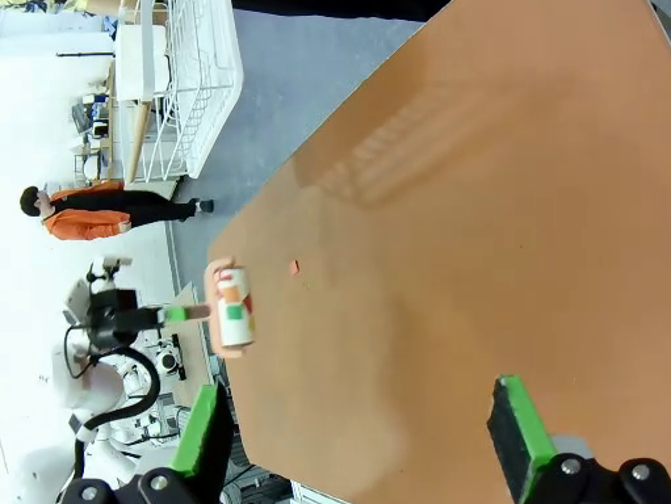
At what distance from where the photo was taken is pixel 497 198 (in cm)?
44.6

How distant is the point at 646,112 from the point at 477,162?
0.626 feet

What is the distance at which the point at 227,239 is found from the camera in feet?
4.000

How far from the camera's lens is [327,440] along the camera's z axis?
79.4 cm

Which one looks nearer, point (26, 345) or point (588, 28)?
point (588, 28)

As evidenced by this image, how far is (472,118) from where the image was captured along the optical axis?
469mm

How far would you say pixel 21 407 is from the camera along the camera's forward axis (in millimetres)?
3050

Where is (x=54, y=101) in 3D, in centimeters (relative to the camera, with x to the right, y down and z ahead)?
(-266.2, -143.9, 380.0)

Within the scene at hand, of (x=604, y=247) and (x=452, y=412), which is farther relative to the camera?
(x=452, y=412)

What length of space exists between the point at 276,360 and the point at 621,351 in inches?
29.55

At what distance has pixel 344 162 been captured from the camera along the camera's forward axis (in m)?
0.694

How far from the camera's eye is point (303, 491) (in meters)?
1.022

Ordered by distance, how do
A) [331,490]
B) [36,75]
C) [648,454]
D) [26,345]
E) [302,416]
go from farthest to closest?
[36,75] > [26,345] > [302,416] > [331,490] > [648,454]

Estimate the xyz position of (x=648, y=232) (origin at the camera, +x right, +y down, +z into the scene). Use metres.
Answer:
(0.237, -0.018, 0.308)

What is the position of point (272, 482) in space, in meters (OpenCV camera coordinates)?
(-0.341, 1.180, 2.241)

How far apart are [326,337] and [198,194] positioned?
12.503 feet

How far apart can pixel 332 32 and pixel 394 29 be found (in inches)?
20.03

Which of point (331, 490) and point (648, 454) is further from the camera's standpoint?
point (331, 490)

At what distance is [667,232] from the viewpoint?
0.294m

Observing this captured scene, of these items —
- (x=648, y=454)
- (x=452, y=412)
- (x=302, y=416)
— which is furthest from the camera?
(x=302, y=416)

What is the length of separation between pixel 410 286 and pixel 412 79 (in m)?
0.254

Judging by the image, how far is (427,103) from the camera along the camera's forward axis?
0.527 m
